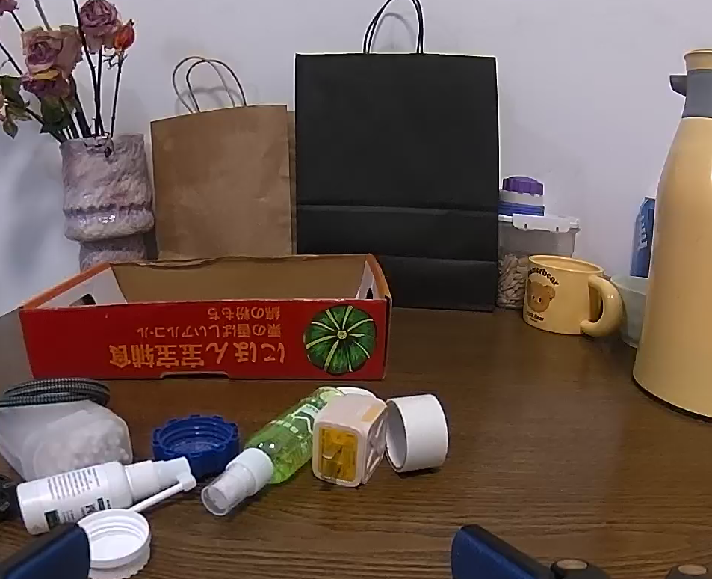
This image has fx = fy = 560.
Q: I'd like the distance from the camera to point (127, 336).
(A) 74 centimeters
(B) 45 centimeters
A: B
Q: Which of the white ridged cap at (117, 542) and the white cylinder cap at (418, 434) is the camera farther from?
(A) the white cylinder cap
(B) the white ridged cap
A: A
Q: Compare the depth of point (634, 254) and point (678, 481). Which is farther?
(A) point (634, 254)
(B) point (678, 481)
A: A
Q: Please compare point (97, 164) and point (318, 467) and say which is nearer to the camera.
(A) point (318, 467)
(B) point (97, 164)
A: A
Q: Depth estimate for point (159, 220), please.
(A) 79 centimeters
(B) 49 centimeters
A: A
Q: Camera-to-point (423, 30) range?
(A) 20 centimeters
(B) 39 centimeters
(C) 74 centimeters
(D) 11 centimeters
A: C
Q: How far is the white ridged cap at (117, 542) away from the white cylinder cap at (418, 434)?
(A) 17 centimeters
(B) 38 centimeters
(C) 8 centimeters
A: A
